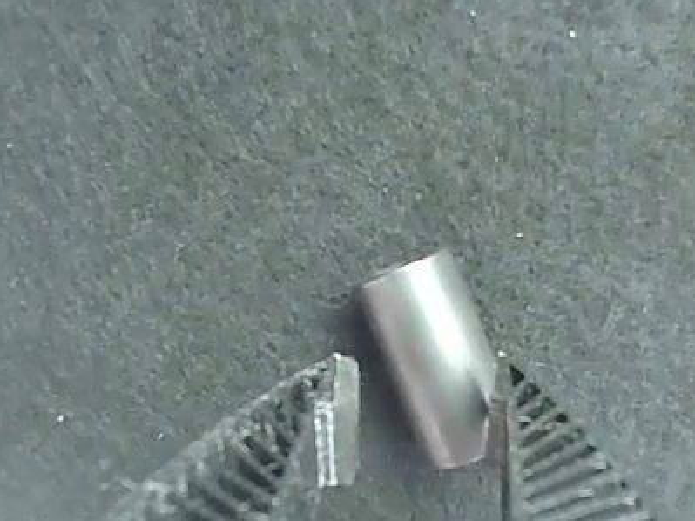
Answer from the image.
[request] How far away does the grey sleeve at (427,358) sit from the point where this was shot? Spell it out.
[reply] Fourteen centimetres
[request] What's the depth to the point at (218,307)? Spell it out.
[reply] Seventeen centimetres
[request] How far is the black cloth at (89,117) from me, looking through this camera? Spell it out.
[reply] Seventeen centimetres
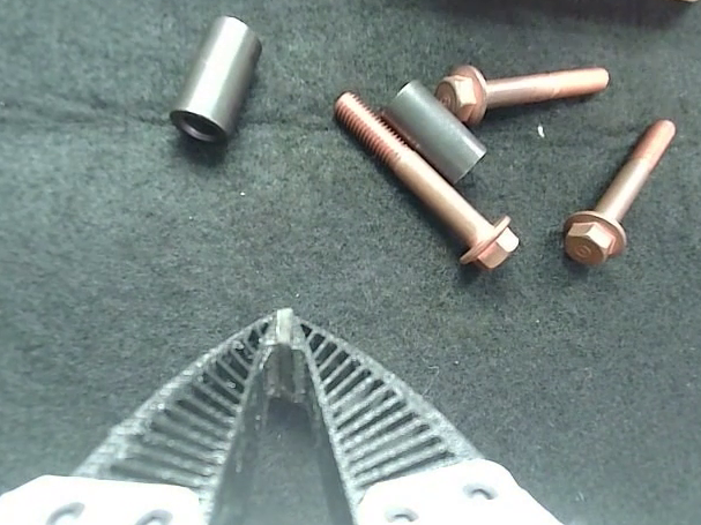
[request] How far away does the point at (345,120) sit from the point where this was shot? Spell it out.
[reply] Seventeen centimetres
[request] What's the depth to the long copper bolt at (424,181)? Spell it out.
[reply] Sixteen centimetres
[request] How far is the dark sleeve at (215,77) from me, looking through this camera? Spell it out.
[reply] Fifteen centimetres
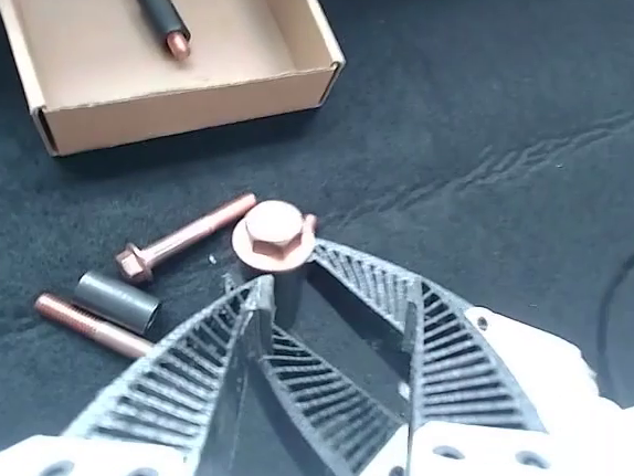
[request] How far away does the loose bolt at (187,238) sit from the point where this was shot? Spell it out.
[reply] Twenty-three centimetres
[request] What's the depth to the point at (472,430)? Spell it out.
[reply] Eight centimetres
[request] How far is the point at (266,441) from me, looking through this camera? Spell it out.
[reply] Twenty-three centimetres
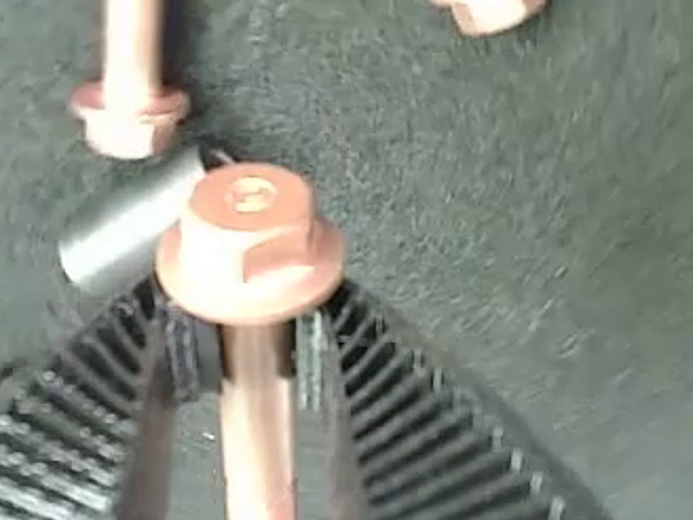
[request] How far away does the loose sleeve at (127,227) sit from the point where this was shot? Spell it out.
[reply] Sixteen centimetres
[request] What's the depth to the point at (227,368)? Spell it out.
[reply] Thirteen centimetres
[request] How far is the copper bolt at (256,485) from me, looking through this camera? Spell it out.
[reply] Fourteen centimetres
